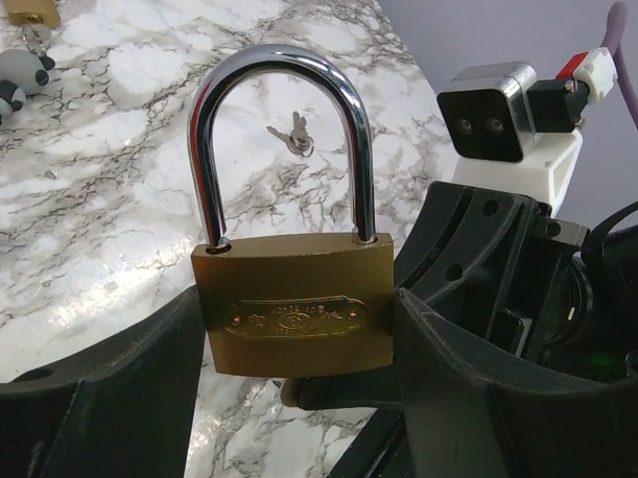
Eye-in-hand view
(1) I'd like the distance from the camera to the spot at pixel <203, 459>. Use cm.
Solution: That's 24.8 cm.
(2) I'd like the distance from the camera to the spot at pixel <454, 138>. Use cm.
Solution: That's 21.8 cm.
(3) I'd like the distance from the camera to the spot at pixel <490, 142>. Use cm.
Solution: That's 20.2 cm.
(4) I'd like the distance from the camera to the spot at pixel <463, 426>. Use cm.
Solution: That's 8.1 cm.
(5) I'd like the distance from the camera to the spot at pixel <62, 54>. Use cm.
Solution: That's 28.6 cm.
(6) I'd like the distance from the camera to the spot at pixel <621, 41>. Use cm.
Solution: That's 46.7 cm.
